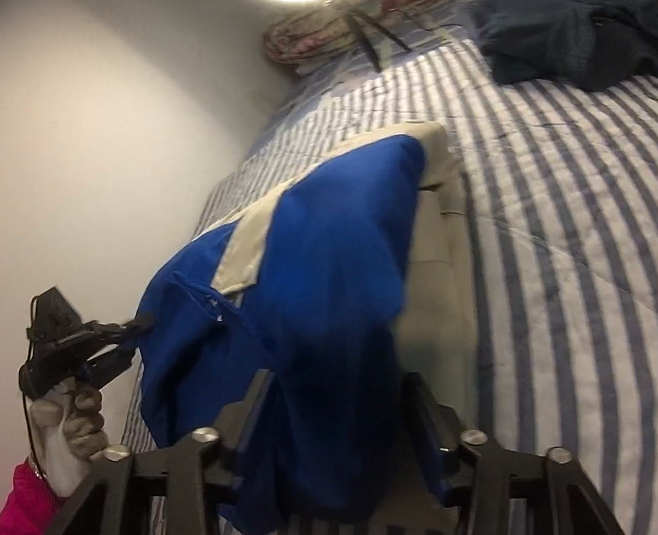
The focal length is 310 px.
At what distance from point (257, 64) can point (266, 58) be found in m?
0.082

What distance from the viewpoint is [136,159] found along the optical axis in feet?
1.922

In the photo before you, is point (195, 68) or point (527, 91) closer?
point (527, 91)

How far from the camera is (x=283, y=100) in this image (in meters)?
1.013

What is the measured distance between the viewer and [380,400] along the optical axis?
11.2 centimetres

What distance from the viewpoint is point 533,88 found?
236mm

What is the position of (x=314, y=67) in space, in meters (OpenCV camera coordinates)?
(-0.055, -0.783, 1.024)

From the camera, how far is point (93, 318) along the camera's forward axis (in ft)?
1.492

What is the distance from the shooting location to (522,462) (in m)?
0.060

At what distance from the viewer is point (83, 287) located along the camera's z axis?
0.450 m

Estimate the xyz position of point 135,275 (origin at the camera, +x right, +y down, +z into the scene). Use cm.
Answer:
(-39.7, 0.8, 54.8)

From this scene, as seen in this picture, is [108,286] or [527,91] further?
[108,286]

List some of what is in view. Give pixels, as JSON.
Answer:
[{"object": "bed", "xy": [607, 248]}, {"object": "blue jacket", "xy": [326, 298]}]

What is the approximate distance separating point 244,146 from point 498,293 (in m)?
0.872

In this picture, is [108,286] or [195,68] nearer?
[108,286]

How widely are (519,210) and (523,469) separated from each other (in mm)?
172

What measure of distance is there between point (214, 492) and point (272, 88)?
1227mm

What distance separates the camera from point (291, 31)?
2.970 ft
